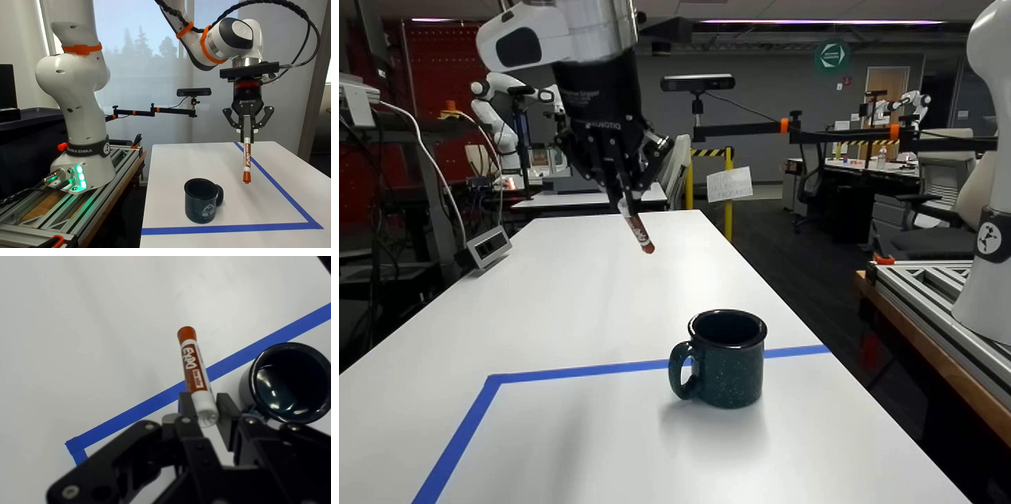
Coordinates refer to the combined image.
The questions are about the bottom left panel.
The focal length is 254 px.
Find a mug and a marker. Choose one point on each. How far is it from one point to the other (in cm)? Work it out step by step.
Mug: at (291, 384), depth ≈ 38.9 cm
Marker: at (194, 367), depth ≈ 20.2 cm
Difference across the image ≈ 17.7 cm
Depth difference = 38.9 − 20.2 = 18.7 cm
Distance = √(difference across the image² + depth difference²) = √(17.7² + 18.7²) = 25.7 cm
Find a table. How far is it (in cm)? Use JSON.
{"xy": [37, 342], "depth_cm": 47.8}
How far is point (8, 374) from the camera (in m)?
0.478
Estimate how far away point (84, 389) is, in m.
0.453
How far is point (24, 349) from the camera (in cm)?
48.0
